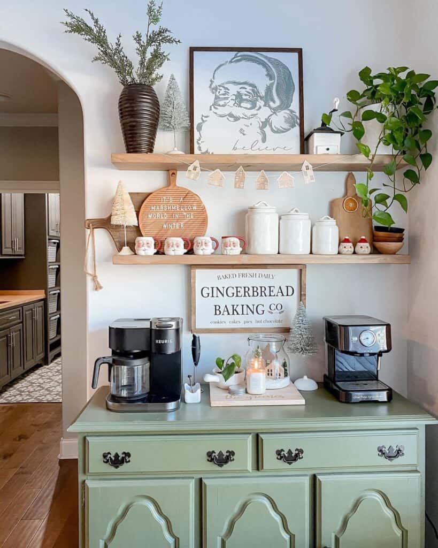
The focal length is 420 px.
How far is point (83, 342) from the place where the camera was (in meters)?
3.06

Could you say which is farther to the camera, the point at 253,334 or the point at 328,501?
the point at 253,334

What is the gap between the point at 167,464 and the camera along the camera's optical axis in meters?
1.55

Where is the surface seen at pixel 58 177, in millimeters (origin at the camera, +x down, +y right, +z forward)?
(-935, -1569, 4059)

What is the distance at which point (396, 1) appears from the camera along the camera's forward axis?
2035 mm

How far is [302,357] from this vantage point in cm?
208

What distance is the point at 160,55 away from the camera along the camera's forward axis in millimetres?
1854

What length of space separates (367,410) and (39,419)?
3134 millimetres

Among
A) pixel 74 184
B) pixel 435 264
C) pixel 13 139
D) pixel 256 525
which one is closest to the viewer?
pixel 256 525

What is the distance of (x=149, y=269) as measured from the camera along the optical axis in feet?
6.70

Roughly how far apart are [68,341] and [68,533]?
4.12ft

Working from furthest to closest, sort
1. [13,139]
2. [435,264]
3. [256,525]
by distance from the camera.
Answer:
[13,139] > [435,264] > [256,525]

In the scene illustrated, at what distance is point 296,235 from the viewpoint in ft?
6.32

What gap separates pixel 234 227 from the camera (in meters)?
2.06

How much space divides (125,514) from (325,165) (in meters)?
1.66

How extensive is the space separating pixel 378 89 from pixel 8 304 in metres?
4.43

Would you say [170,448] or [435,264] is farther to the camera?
[435,264]

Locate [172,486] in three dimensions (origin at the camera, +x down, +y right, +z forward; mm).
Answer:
(786, -172, 1540)

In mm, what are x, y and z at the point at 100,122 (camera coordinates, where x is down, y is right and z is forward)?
(-732, -573, 2012)

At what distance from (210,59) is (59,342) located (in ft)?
18.9

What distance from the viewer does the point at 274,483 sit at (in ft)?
5.10

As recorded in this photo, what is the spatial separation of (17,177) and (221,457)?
3.61m

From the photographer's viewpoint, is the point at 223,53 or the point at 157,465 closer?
the point at 157,465
